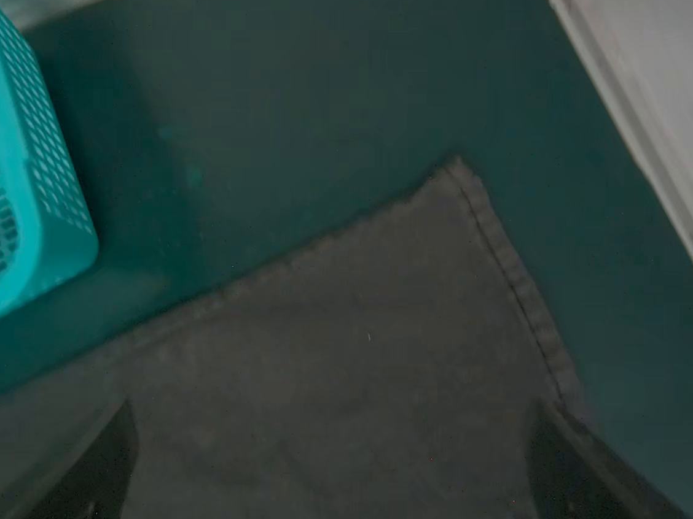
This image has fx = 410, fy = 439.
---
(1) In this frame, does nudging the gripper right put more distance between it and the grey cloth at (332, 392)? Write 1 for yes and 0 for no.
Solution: 0
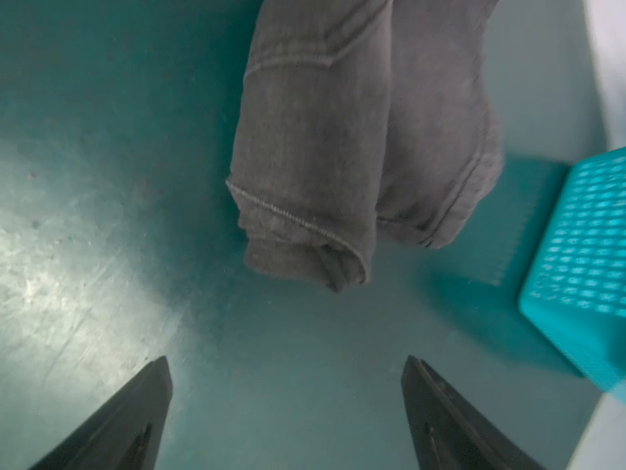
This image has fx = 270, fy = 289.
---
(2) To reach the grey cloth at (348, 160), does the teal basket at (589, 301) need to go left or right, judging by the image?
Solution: left
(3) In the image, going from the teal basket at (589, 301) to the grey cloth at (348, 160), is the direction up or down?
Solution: up
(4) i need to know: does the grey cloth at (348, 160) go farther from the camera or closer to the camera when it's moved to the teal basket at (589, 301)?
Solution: farther
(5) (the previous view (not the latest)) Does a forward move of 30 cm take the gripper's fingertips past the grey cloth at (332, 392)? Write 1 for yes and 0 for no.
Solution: 1
